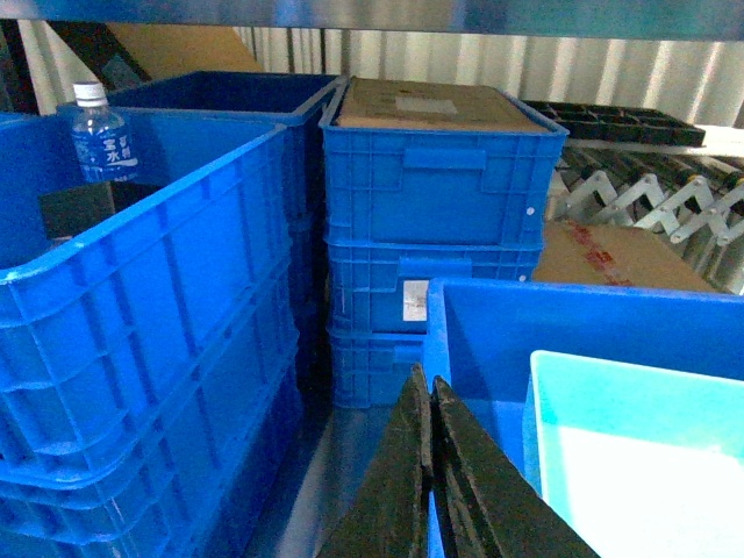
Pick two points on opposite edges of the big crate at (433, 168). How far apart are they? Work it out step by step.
Actual size ≈ 29.1 cm
Opposite edges: (326, 163), (551, 174)
Size in pixels = √((551 - 326)² + (174 - 163)²) = 225 px
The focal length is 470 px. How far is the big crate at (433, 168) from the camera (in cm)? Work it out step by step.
Depth = focal length × actual size / size in pixels = 470 × 29.1 / 225 = 60.8 cm
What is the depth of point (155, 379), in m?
0.36
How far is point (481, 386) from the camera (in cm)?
57.4
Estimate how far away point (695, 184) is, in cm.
104.5
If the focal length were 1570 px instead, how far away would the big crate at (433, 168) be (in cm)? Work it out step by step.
Depth = focal length × actual size / size in pixels = 1570 × 29.1 / 225 = 203.1 cm
